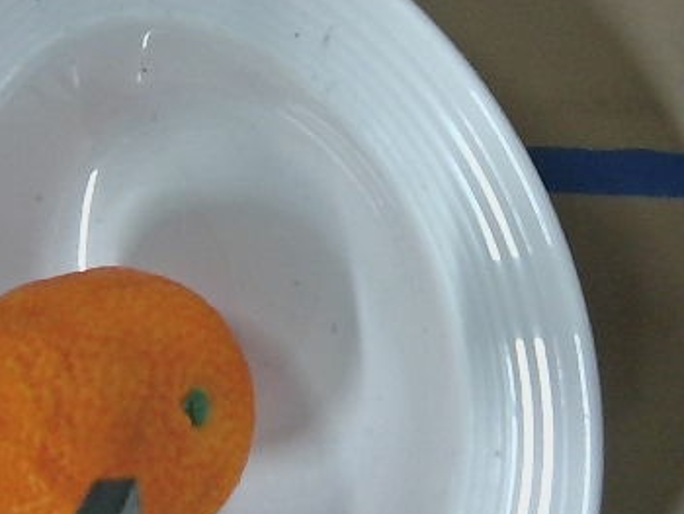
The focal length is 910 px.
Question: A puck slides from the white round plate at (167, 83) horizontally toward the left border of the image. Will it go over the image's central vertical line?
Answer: No

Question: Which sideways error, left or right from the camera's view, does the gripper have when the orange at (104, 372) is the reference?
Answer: Right

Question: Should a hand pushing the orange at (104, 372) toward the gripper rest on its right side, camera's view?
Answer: No

